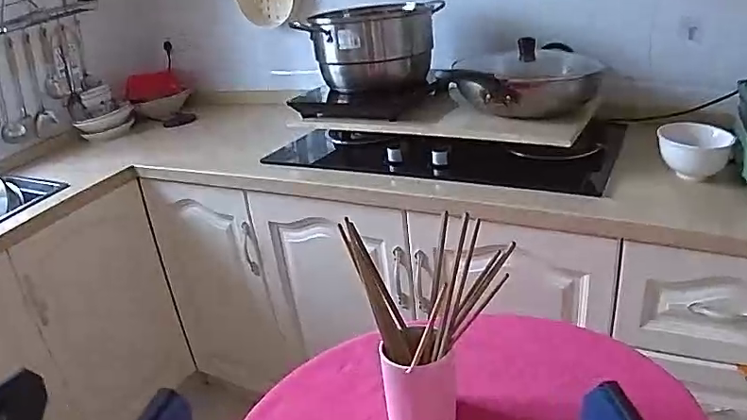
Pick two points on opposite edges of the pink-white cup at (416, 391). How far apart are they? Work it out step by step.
Physical size ≈ 7.9 cm
Endpoints: (383, 391), (456, 391)
Size in the image = 456 − 383 = 73 px
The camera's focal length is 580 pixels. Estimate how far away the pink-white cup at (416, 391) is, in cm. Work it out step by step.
Distance = focal length × physical size / size in the image = 580 × 7.9 / 73 = 62.8 cm
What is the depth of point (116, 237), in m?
1.409
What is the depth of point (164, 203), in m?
1.434
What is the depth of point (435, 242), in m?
1.080
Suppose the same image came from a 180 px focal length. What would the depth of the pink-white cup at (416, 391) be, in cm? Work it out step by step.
Distance = focal length × physical size / size in the image = 180 × 7.9 / 73 = 19.5 cm
